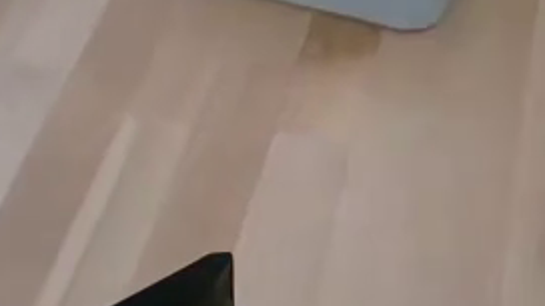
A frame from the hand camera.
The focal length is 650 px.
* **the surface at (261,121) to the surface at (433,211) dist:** 11.6 cm
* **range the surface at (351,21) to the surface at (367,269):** 17.0 cm
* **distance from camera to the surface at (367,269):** 33.5 cm
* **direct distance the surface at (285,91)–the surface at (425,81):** 8.6 cm
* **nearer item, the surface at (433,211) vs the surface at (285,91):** The surface at (433,211)
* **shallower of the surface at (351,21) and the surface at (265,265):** The surface at (265,265)
